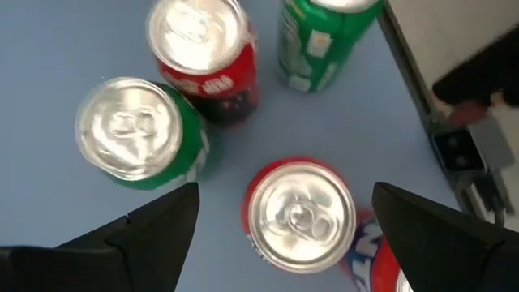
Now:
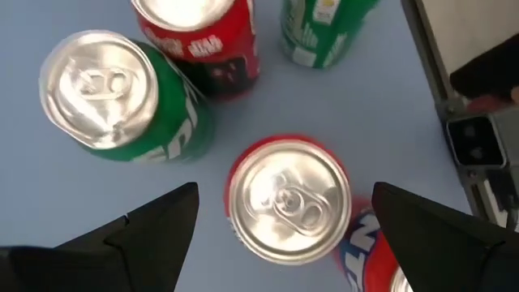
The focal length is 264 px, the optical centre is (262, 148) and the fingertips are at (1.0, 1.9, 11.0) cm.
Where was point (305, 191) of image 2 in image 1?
[315, 207]
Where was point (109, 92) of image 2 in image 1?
[138, 130]
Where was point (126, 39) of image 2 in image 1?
[151, 83]
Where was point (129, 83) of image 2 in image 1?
[156, 121]
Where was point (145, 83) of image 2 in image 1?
[170, 121]
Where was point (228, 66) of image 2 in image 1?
[236, 99]
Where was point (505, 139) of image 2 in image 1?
[484, 148]
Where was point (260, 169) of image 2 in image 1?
[274, 190]
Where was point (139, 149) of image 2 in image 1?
[164, 178]
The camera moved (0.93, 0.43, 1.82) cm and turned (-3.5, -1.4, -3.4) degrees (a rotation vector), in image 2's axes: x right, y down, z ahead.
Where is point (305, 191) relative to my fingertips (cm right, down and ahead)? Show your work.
Match in image 1: (315, 207)
Lens distortion: small
Without the rotation = (315, 207) rotated by (3.5, 1.4, 3.4) degrees = (318, 194)
Shift in x = 318 - 305 = 13 px
Pixels from centre = 318 - 262 = 56 px
Depth = (focal length * move right - pixels from centre * move ahead) / shift = (264 * 0.93 - 56 * 1.82) / 13 = (245.52 - 101.92) / 13 = 143.6 / 13 = 11.0 cm
Right of the camera = (x - centre x) * depth / focal length = (305 - 262) * 11.0 / 264 = 1.8 cm
Down from the camera = (y - centre y) * depth / focal length = (191 - 148) * 11.0 / 264 = 1.8 cm
From the fingertips = (right, down, depth) - fingertips = (1.8, 1.8, 11.0) - (1.0, 1.9, 11.0) = (0.8, -0.1, 0.0) cm
Is that point where the fingertips would close? yes
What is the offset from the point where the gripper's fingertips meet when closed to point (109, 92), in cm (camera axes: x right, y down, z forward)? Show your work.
Match in image 1: (138, 130)
Lens distortion: small
Without the rotation = (138, 130) rotated by (3.5, 1.4, 3.4) degrees = (147, 107)
Shift in x = 147 - 109 = 38 px
Pixels from centre = 147 - 262 = -115 px
Depth = (focal length * move right - pixels from centre * move ahead) / shift = (264 * 0.93 - (-115) * 1.82) / 38 = (245.52 - (-209.3)) / 38 = 454.82 / 38 = 12.0 cm
Right of the camera = (x - centre x) * depth / focal length = (109 - 262) * 12.0 / 264 = -7.0 cm
Down from the camera = (y - centre y) * depth / focal length = (92 - 148) * 12.0 / 264 = -2.5 cm
From the fingertips = (right, down, depth) - fingertips = (-7.0, -2.5, 12.0) - (1.0, 1.9, 11.0) = (-8.0, -4.4, 1.0) cm
Is that point where the fingertips would close? no
